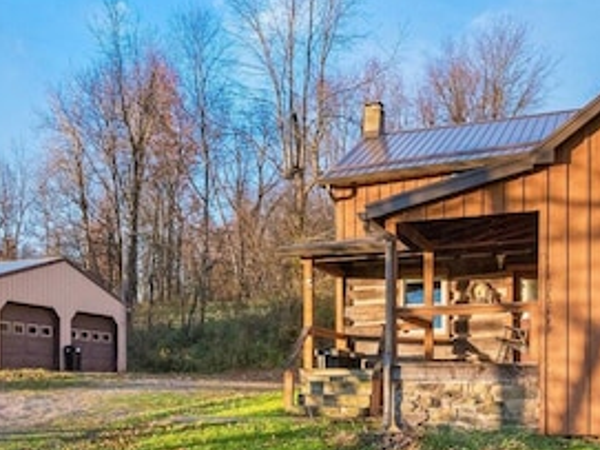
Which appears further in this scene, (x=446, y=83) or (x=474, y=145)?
(x=446, y=83)

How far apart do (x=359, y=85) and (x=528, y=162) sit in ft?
75.4

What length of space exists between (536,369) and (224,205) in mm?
25503

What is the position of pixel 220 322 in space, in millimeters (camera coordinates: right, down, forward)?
(-2978, 3677, 29713)

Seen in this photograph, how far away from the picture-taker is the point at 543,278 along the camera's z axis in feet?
31.0

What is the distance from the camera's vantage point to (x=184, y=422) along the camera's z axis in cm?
1148

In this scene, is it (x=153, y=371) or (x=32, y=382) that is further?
(x=153, y=371)

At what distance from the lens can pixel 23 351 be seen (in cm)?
2377

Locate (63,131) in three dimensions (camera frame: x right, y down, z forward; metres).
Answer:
(-10.40, -4.08, 35.26)

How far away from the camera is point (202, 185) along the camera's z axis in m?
34.6

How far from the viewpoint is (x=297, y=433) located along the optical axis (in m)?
10.0

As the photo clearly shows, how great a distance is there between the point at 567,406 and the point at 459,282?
5.55 metres

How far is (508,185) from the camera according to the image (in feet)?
32.1

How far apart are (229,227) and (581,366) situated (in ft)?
84.4

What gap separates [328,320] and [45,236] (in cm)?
1909

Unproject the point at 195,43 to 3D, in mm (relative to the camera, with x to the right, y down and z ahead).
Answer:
(-4642, -8141, 35820)

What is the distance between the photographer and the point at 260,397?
49.4 feet

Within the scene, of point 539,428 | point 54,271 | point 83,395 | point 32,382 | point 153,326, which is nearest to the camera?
point 539,428

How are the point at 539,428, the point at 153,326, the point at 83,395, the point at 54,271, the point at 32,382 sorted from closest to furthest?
the point at 539,428 < the point at 83,395 < the point at 32,382 < the point at 54,271 < the point at 153,326

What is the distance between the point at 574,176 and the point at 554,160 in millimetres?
302

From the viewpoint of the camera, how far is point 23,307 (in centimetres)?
2385

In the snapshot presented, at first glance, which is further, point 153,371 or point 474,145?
point 153,371

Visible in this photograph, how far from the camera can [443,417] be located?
33.0 feet
